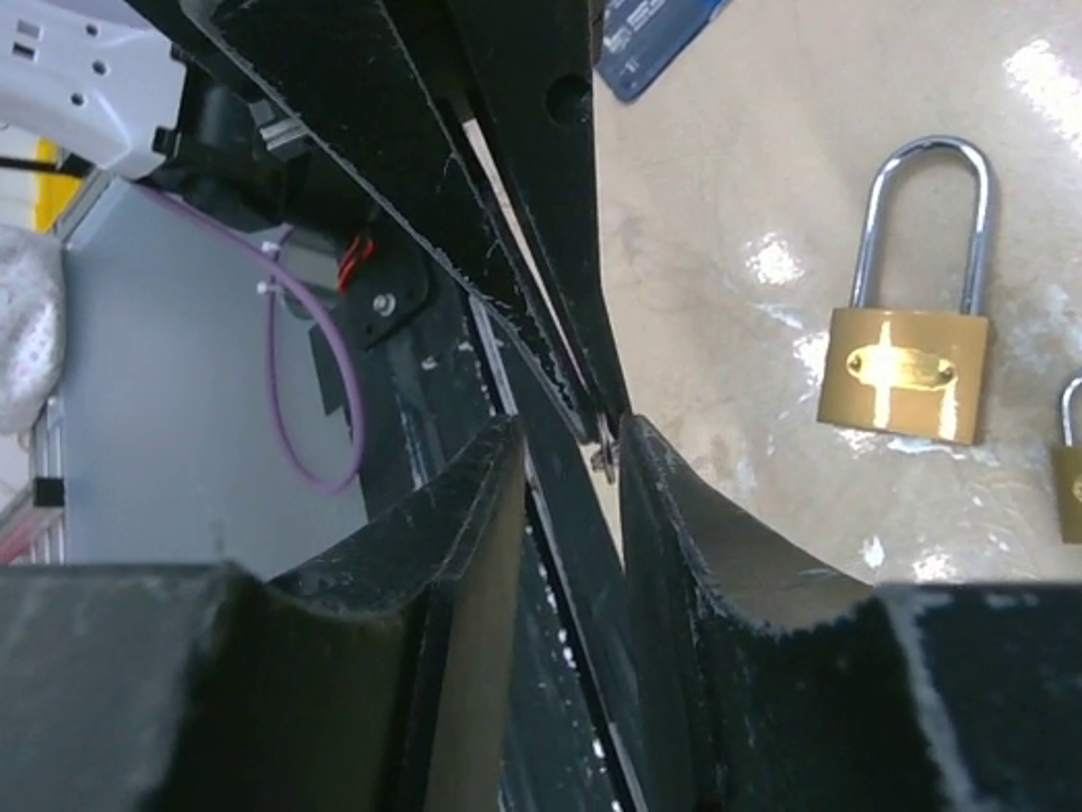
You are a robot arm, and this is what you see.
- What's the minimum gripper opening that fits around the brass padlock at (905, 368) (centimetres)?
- 4.6 centimeters
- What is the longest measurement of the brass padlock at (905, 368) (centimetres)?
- 11.7 centimeters
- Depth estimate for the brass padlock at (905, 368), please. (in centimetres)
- 29.0 centimeters
